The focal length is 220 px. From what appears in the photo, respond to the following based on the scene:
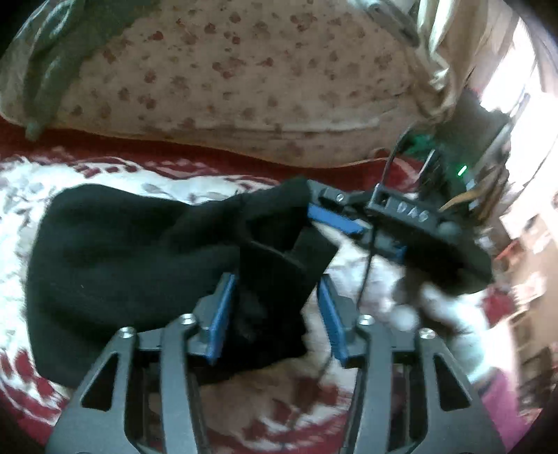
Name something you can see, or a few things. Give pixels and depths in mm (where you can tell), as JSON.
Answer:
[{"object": "grey-green cloth", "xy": [52, 52]}, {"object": "big floral pillow", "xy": [244, 87], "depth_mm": 365}]

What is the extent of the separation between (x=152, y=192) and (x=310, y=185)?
200 millimetres

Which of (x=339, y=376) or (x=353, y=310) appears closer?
(x=353, y=310)

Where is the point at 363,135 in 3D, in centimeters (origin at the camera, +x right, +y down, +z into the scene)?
(23.2, -24.5, 49.6)

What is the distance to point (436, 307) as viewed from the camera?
11.9 cm

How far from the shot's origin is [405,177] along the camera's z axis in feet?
1.464

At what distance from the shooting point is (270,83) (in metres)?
0.385

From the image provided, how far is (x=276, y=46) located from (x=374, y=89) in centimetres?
30.8

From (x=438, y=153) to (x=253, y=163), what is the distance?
333mm

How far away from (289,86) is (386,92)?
0.324 m

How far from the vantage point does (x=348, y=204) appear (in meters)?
0.151

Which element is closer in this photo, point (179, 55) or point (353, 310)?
point (353, 310)

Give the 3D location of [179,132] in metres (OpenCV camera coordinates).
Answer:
(-0.185, -0.183, 0.350)

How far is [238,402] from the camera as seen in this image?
0.422 feet

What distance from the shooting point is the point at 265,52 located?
35.5 cm

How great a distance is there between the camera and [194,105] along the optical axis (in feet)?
1.111

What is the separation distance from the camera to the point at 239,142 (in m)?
0.406
